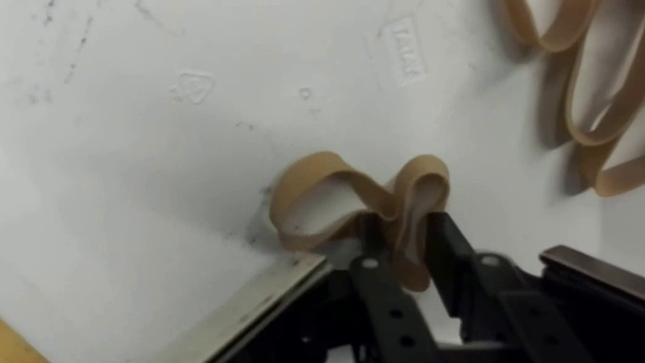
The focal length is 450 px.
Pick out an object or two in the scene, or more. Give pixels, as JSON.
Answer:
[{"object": "tan band", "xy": [403, 207]}]

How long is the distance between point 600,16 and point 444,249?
8.6 cm

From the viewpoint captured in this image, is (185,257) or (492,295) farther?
(185,257)

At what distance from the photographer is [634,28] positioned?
0.141 m

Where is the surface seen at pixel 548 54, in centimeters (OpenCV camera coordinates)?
(7.1, -4.0, 14.3)

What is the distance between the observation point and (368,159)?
0.511 feet

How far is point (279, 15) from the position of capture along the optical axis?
130 mm

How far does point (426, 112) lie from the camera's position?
149 millimetres

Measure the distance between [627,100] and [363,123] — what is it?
89mm

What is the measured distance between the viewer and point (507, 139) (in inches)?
6.22

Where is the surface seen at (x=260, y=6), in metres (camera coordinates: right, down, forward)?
(-0.017, -0.049, 0.128)

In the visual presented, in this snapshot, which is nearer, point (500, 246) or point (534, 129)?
point (534, 129)

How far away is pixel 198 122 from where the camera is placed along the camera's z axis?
0.466 ft

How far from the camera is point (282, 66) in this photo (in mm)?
137

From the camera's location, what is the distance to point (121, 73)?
0.434ft

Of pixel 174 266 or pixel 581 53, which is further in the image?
pixel 174 266

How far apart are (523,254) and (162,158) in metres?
0.146

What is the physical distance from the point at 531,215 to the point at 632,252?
0.057m
